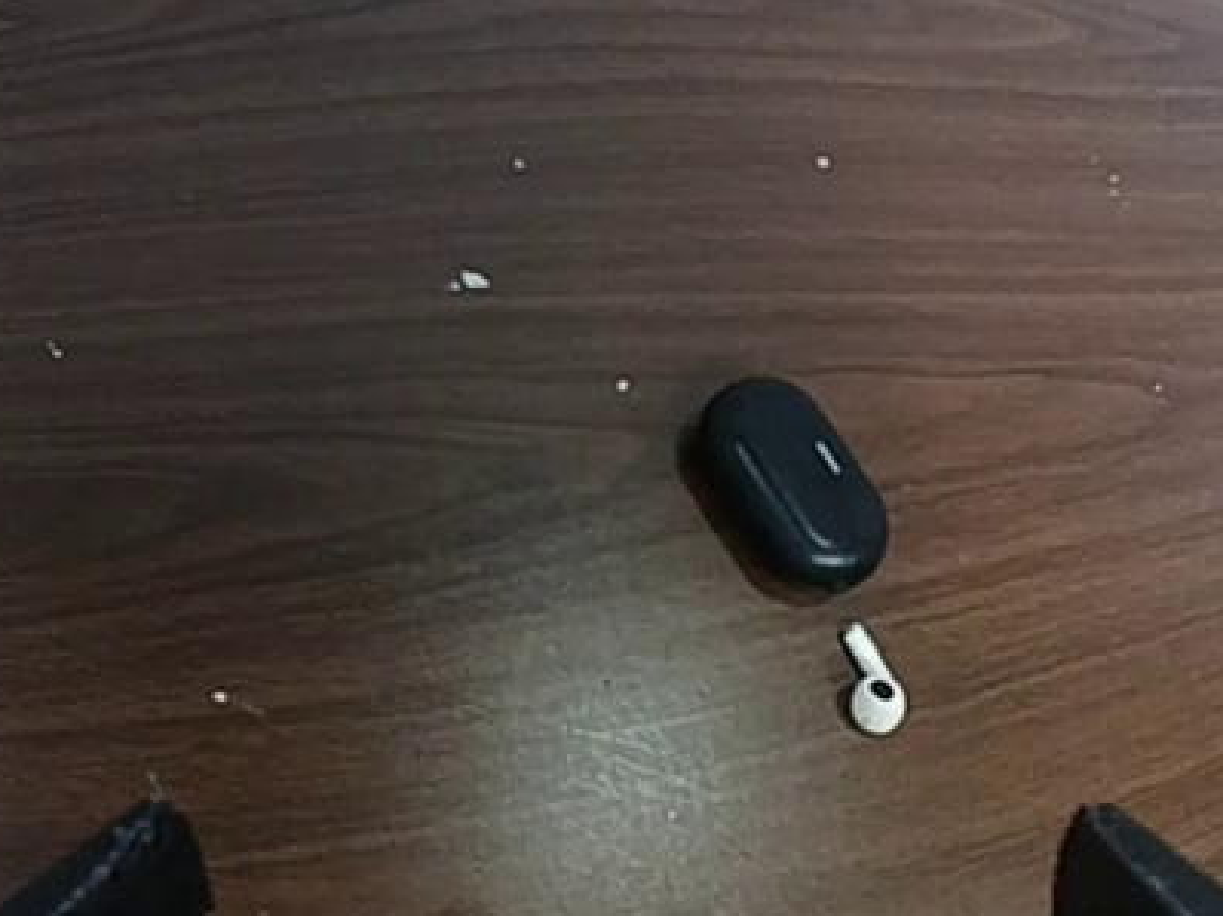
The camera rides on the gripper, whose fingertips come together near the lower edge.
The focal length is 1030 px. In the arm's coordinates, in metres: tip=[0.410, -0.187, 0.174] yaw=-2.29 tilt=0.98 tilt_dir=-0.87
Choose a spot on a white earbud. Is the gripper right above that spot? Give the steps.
White earbud: at (875, 696)
Where the gripper would land: (478, 889)
Gap right in the image ≈ 0.106 m
Gap up in the image ≈ 0.053 m
Image right, in the arm's axes = (cos(yaw), sin(yaw)) = (cos(-2.29), sin(-2.29)) = (-0.659, -0.752)
Image up, in the arm's axes = (-sin(yaw), cos(yaw)) = (0.752, -0.659)
Move = gap right * image right + gap up * image up = 0.106 * (-0.659, -0.752) + 0.053 * (0.752, -0.659) = (-0.030, -0.115) m
New position = tip + move = (0.410, -0.187) + (-0.030, -0.115) = (0.380, -0.302) m
Distance to move = sqrt((-0.030)^2 + (-0.115)^2) = 0.119 m
Lined up (within 0.02 m)? 0.119 >= 0.02, so no
